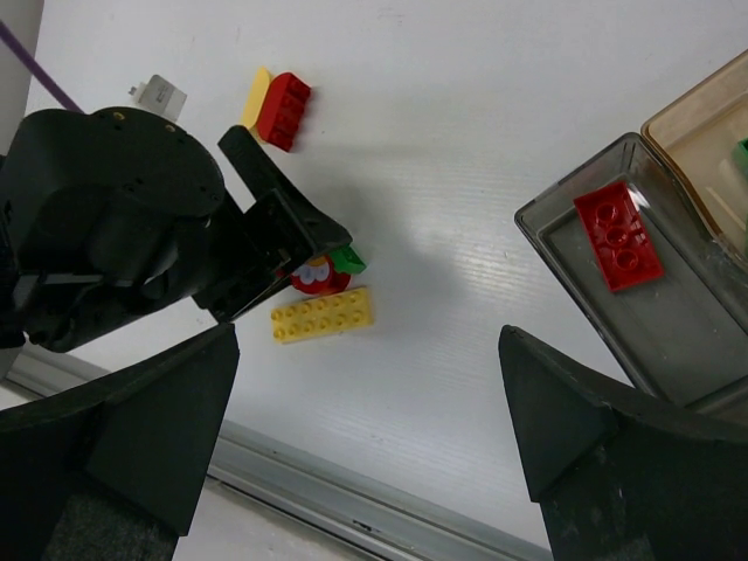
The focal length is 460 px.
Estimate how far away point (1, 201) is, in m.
0.174
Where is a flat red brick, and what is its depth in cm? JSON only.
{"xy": [618, 234], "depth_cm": 28.6}
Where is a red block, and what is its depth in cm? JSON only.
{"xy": [283, 111], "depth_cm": 40.3}
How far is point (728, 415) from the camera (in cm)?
27.1
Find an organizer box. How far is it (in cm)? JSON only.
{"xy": [666, 333], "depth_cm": 29.0}
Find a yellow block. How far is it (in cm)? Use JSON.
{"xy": [258, 96], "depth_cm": 40.7}
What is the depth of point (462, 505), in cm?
33.8
